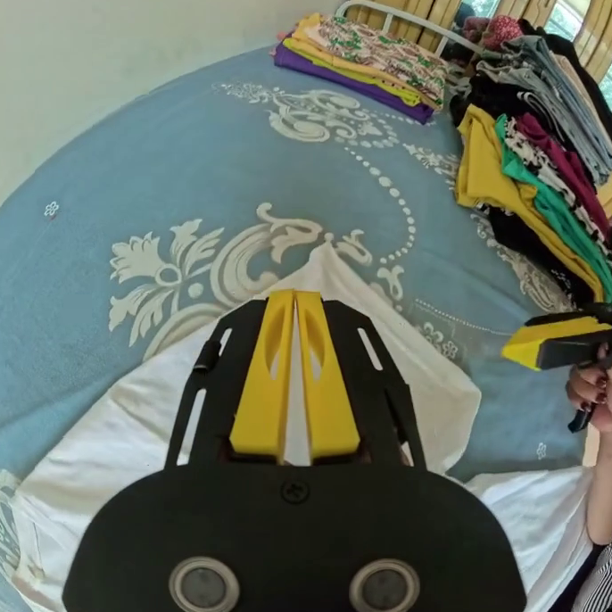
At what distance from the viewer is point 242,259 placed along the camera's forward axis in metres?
0.29

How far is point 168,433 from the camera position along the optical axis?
0.20m

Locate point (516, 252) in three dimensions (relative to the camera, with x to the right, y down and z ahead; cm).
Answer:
(44.7, -11.1, 41.5)

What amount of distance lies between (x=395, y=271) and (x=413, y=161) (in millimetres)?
309

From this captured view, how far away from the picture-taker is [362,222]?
354 millimetres

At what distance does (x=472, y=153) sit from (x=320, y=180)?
1.167 feet

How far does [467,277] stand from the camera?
0.35 meters

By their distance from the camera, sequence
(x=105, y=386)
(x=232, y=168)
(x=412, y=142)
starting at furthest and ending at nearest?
(x=412, y=142), (x=232, y=168), (x=105, y=386)

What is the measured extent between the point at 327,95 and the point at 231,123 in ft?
1.04

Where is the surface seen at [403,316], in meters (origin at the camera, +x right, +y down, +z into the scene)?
(0.125, 0.013, 0.308)

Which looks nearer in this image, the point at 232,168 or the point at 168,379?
the point at 168,379

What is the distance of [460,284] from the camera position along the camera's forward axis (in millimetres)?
347

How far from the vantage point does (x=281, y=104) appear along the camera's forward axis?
0.46 m

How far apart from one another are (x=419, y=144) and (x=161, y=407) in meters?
0.70

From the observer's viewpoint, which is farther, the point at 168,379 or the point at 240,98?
the point at 240,98

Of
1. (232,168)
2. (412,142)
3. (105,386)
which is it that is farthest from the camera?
(412,142)

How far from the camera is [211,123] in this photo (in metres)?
0.39

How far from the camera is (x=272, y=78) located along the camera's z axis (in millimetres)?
517

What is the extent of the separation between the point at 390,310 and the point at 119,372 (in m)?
0.32

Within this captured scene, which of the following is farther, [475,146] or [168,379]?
[475,146]

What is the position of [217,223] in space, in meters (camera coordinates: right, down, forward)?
(-0.116, -0.108, 0.305)

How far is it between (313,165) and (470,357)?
385mm

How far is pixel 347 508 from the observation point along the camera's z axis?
44 mm
